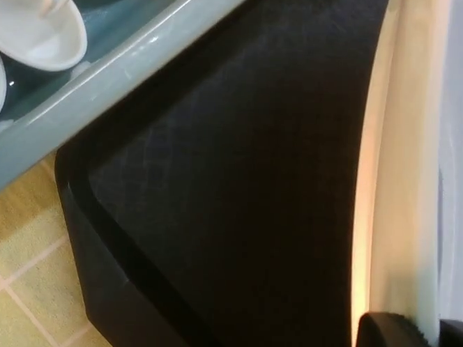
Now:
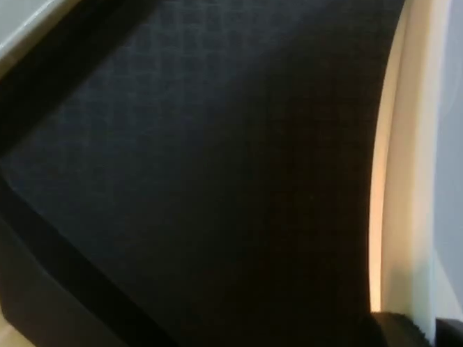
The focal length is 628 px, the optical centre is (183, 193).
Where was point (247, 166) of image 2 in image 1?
[310, 197]
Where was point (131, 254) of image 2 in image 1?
[201, 270]
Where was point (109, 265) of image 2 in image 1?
[180, 279]
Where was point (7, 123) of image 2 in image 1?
[102, 141]
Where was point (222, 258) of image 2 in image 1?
[282, 281]
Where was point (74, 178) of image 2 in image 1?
[156, 196]
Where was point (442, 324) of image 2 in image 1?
on the gripper
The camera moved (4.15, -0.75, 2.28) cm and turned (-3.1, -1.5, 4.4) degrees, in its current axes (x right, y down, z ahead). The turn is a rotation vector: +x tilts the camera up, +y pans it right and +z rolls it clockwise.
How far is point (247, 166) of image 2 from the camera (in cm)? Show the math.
Match in image 1: (310, 197)
Lens distortion: small
Corrected for the turn = (310, 197) rotated by (3.1, 1.5, -4.4) degrees = (326, 152)
Parallax in x = 326 - 247 = 79 px
Pixels from centre = 326 - 183 = 143 px
Depth = (focal length * move right - pixels from centre * move ahead) / parallax = (628 * 4.15 - 143 * 2.28) / 79 = (2606.2 - 326.04) / 79 = 2280.16 / 79 = 28.9 cm
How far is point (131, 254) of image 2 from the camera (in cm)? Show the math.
Match in image 1: (201, 270)
Lens distortion: small
Corrected for the turn = (201, 270) rotated by (3.1, 1.5, -4.4) degrees = (222, 234)
Parallax in x = 222 - 131 = 91 px
Pixels from centre = 222 - 183 = 39 px
Depth = (focal length * move right - pixels from centre * move ahead) / parallax = (628 * 4.15 - 39 * 2.28) / 91 = (2606.2 - 88.92) / 91 = 2517.28 / 91 = 27.7 cm
